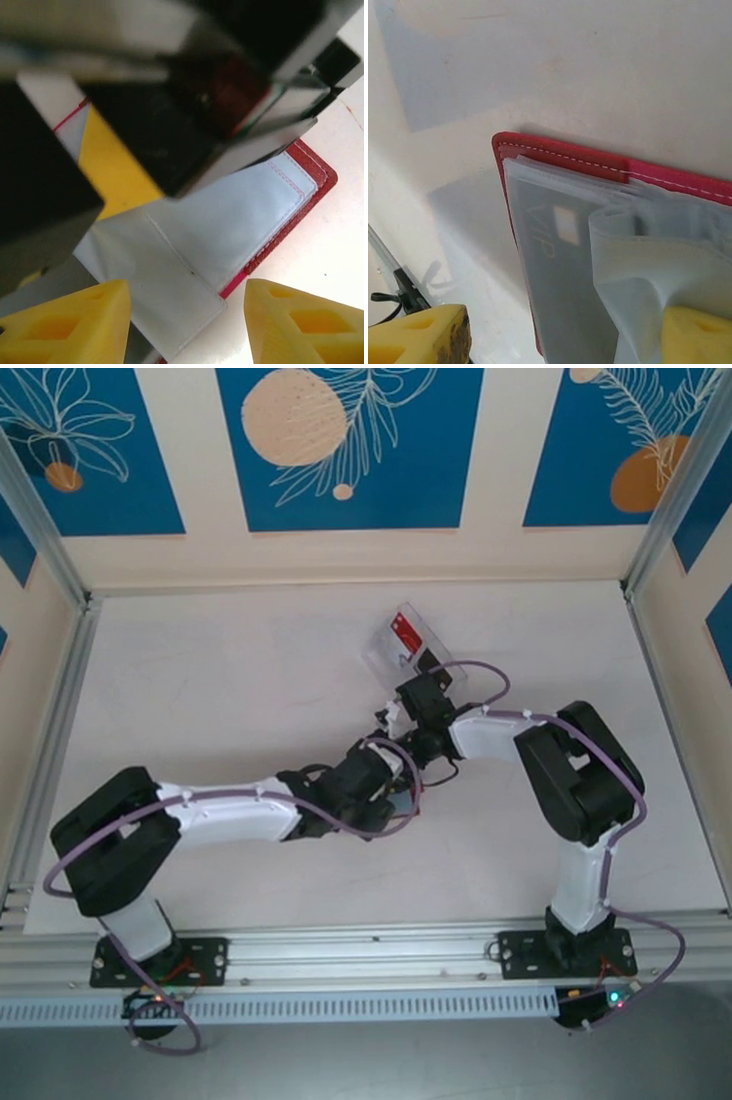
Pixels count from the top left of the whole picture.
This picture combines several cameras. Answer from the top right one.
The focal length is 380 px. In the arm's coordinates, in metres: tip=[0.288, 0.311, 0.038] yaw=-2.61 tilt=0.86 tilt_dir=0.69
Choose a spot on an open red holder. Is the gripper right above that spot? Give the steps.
Open red holder: at (572, 161)
Going straight down, the gripper lands at: (639, 268)
Gap right in the picture ~ -0.026 m
Gap up in the picture ~ 0.025 m
Picture right, in the arm's axes = (cos(yaw), sin(yaw)) = (cos(-2.61), sin(-2.61)) = (-0.862, -0.507)
Picture up, in the arm's axes = (-sin(yaw), cos(yaw)) = (0.507, -0.862)
Move = gap right * picture right + gap up * picture up = -0.026 * (-0.862, -0.507) + 0.025 * (0.507, -0.862) = (0.035, -0.008) m
Goal = tip + move = (0.288, 0.311) + (0.035, -0.008) = (0.323, 0.303) m
Length of the move = sqrt(0.035**2 + (-0.008)**2) = 0.036 m
Lined up (within 0.02 m)? 0.036 >= 0.02, so no
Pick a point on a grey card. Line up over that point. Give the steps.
Grey card: at (561, 263)
Going straight down, the gripper lands at: (639, 268)
Gap right in the picture ~ -0.020 m
Gap up in the picture ~ -0.004 m
Picture right, in the arm's axes = (cos(yaw), sin(yaw)) = (cos(-2.61), sin(-2.61)) = (-0.862, -0.507)
Picture up, in the arm's axes = (-sin(yaw), cos(yaw)) = (0.507, -0.862)
Move = gap right * picture right + gap up * picture up = -0.020 * (-0.862, -0.507) + (-0.004) * (0.507, -0.862) = (0.015, 0.014) m
Goal = tip + move = (0.288, 0.311) + (0.015, 0.014) = (0.303, 0.325) m
Length of the move = sqrt(0.015**2 + 0.014**2) = 0.021 m
Lined up before moving (within 0.02 m)? 0.021 >= 0.02, so no
